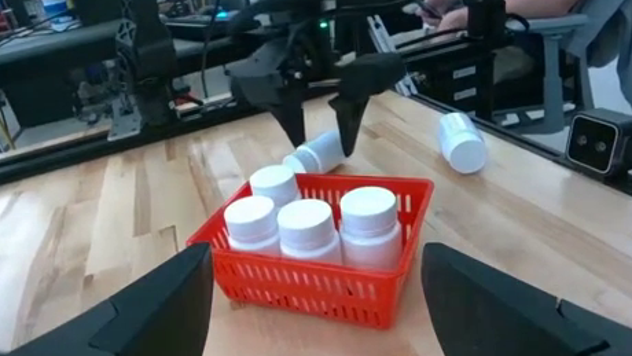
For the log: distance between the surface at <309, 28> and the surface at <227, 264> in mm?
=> 231mm
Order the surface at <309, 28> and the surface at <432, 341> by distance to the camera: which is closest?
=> the surface at <432, 341>
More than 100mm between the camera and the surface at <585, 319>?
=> no
